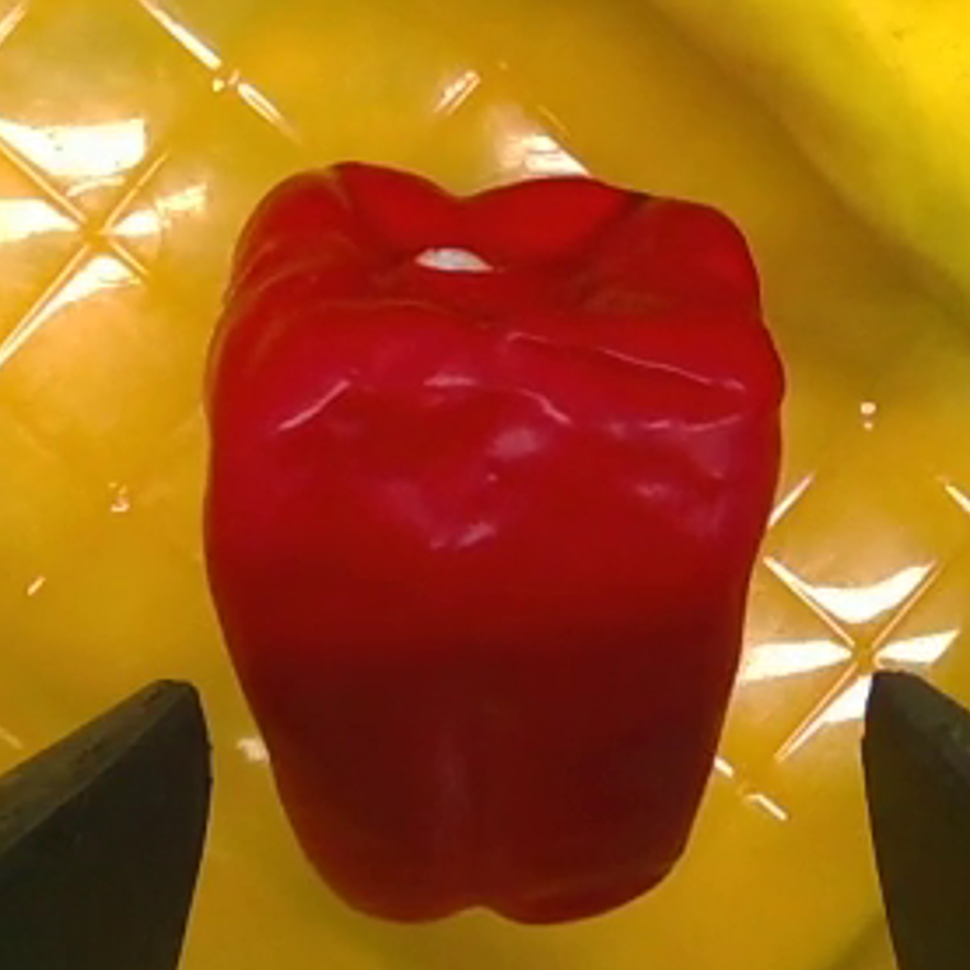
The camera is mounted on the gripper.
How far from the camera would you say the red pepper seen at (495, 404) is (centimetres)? 13.7
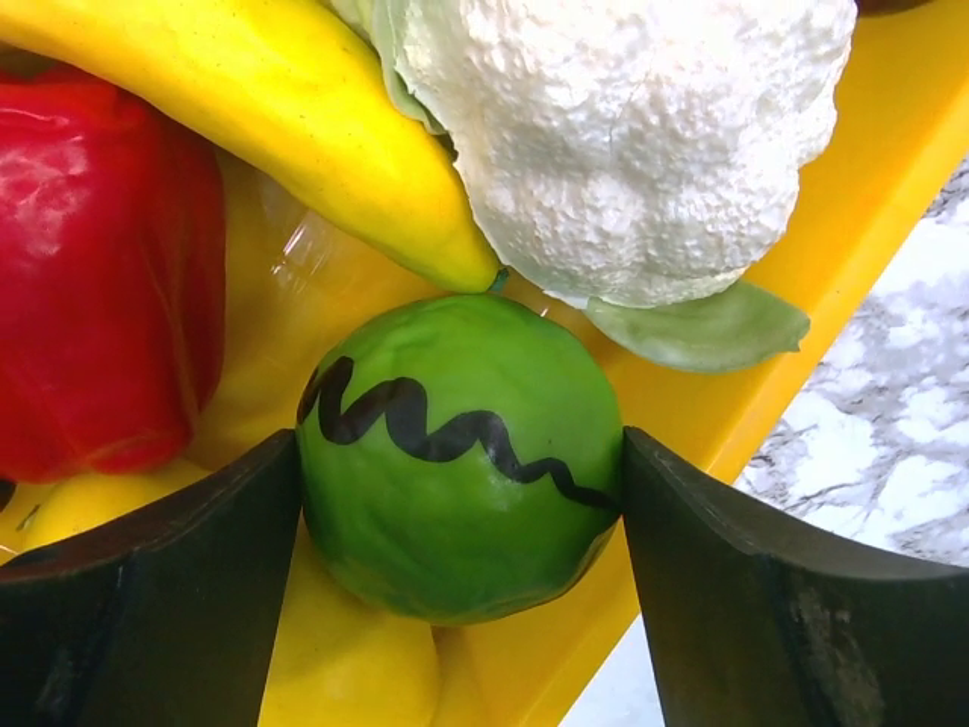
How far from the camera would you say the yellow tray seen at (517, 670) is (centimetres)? 15.9
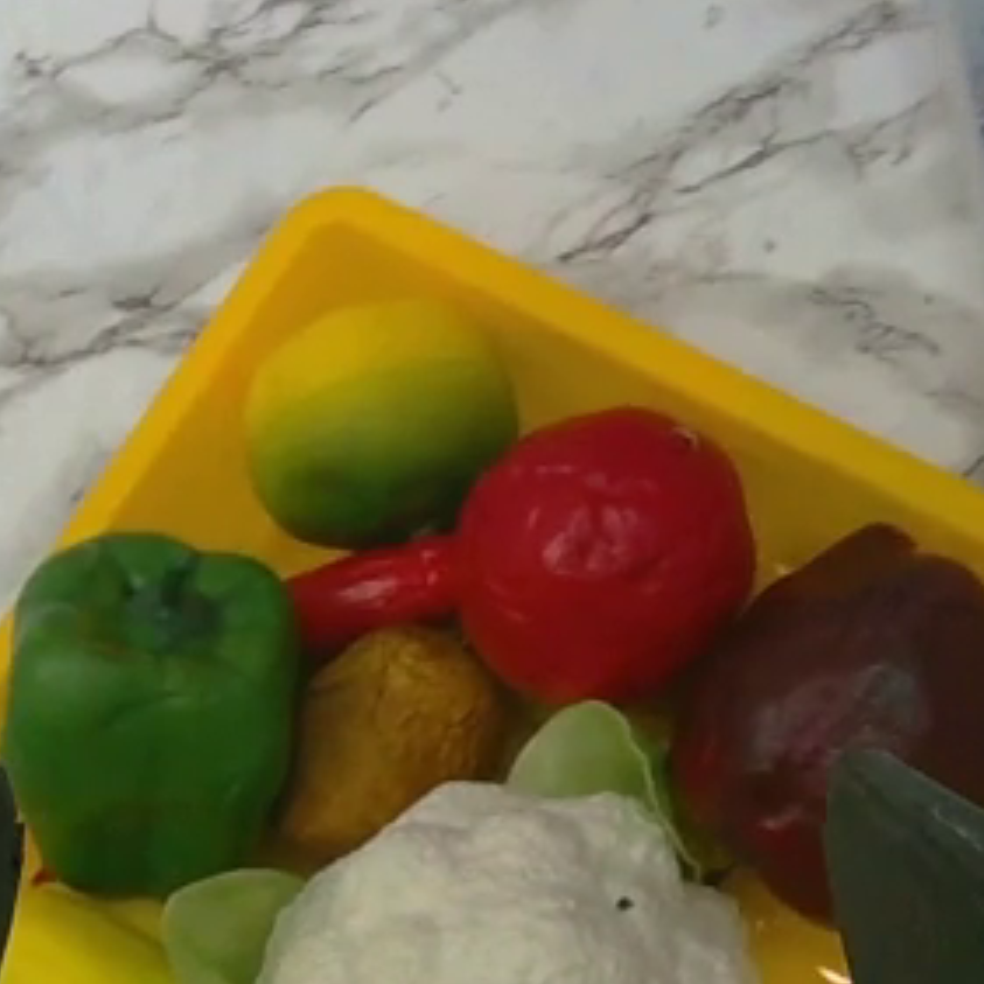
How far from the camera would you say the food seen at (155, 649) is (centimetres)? 31.0
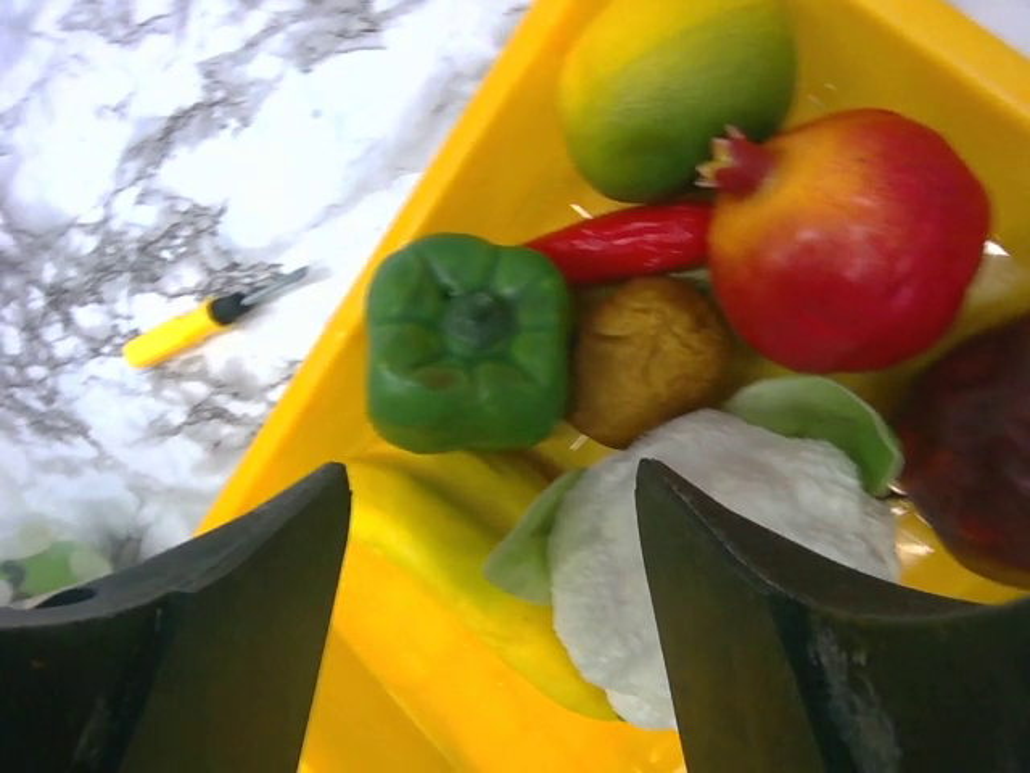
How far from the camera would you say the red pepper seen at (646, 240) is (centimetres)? 21.8
